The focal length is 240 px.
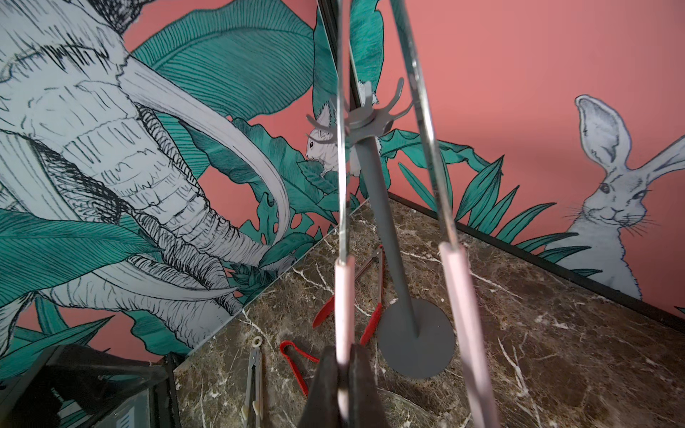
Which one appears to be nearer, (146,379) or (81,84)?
(146,379)

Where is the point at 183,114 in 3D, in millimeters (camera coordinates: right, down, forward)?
(-287, -181, 442)

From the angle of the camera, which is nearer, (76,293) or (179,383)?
(76,293)

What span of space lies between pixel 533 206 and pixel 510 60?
0.251 metres

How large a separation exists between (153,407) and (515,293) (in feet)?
2.578

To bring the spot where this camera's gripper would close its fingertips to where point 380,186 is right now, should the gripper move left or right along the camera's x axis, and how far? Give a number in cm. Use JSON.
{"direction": "right", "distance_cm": 3.9}

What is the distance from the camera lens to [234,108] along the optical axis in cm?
49.1

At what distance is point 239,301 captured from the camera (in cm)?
67.8

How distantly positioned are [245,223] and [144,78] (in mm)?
318

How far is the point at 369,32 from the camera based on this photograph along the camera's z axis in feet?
1.688

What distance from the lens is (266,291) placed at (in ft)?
2.122

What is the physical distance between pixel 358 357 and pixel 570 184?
0.497 m

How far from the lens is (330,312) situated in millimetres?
544

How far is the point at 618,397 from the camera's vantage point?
32.8 cm

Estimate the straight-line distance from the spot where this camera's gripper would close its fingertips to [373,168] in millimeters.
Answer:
158

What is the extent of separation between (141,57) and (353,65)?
0.428m

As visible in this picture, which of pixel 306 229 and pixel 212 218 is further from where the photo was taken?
pixel 306 229

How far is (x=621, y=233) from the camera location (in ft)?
1.242

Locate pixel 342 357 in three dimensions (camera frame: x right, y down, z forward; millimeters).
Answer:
(1, 44, 83)

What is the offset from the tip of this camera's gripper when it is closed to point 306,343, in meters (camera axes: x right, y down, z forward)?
(-0.070, 0.196, 0.420)

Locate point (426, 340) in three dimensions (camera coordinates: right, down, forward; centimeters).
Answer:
(16.2, 20.7, 44.4)

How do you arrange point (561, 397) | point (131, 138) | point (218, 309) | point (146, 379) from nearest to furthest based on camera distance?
point (146, 379) → point (561, 397) → point (131, 138) → point (218, 309)

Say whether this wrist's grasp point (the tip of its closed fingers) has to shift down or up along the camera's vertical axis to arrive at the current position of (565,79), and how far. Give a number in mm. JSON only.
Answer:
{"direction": "up", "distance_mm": 232}

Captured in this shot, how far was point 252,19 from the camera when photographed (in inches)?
18.01

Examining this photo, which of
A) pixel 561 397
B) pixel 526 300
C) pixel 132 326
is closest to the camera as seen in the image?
pixel 561 397

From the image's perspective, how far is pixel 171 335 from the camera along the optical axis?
592 mm

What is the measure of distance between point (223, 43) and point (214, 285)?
1.644 feet
